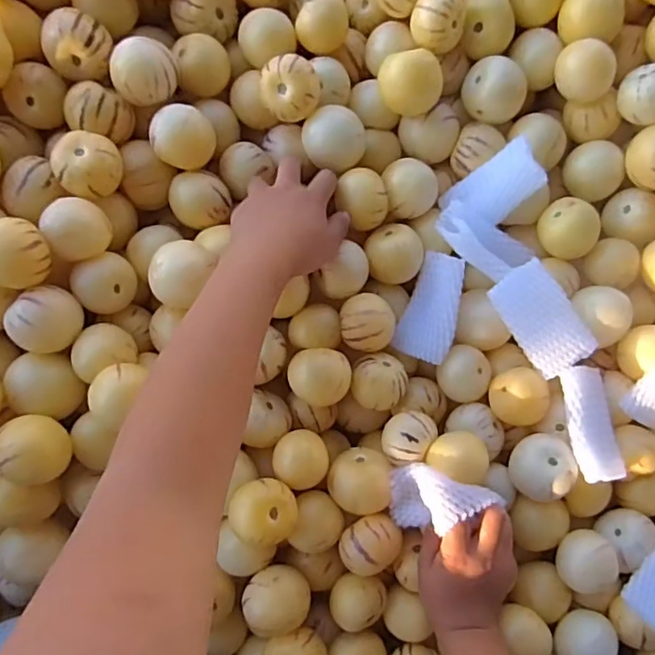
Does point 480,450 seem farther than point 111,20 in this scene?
No

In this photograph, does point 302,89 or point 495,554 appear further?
point 302,89

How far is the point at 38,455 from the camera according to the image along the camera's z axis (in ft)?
1.516

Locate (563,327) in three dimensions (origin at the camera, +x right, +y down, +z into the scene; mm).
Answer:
(214, 0, 500)

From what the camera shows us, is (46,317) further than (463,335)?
No

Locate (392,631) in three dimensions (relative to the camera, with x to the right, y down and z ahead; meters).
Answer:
(0.061, 0.285, 0.511)

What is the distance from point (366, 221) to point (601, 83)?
25.1 cm

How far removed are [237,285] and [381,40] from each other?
30.2 centimetres

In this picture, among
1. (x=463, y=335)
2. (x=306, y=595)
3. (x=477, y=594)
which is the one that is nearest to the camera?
(x=477, y=594)

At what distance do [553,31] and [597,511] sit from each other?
18.33 inches

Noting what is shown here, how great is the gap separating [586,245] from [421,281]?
158mm

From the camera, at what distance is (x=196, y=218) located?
53.5 cm

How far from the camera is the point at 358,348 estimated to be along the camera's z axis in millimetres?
520

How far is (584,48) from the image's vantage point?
0.516 metres

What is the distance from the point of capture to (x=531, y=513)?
19.99 inches

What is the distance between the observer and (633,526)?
0.497 meters

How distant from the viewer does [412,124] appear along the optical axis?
56.2 cm

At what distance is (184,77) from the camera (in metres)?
0.544

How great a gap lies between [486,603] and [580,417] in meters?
0.179

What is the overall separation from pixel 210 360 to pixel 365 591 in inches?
11.09

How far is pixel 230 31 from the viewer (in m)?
0.569

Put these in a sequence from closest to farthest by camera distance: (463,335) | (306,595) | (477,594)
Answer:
1. (477,594)
2. (306,595)
3. (463,335)

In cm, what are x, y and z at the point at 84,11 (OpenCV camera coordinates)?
(-21.0, -27.4, 53.9)
